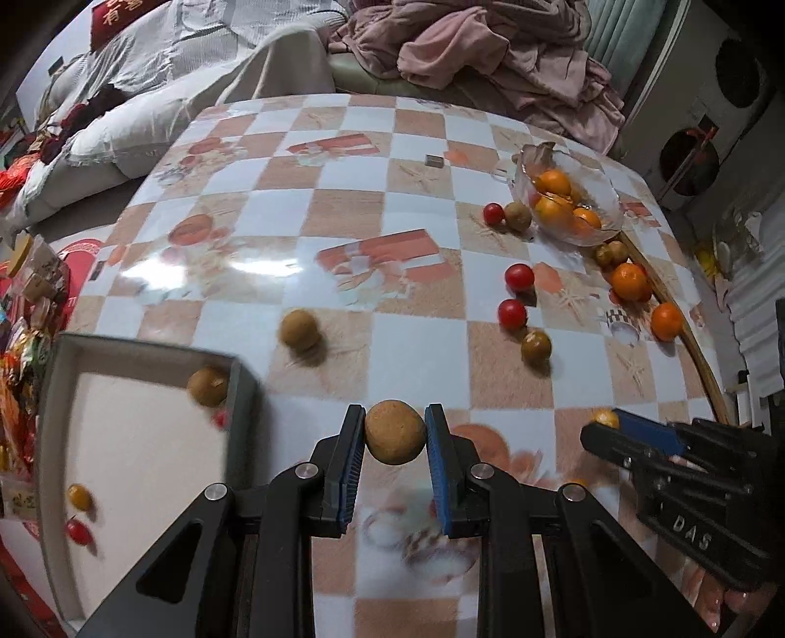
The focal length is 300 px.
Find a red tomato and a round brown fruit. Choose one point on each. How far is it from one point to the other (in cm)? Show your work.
Red tomato: at (513, 315), depth ≈ 20.1 cm
Round brown fruit: at (535, 346), depth ≈ 19.1 cm
Gap across the image ≈ 2.5 cm
Depth gap = 20.1 - 19.1 = 1.0 cm
Straight-line distance = √(gap across the image² + depth gap²) = √(2.5² + 1.0²) = 2.7 cm
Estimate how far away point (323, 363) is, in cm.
19.2
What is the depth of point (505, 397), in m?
0.193
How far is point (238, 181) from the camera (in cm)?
25.8
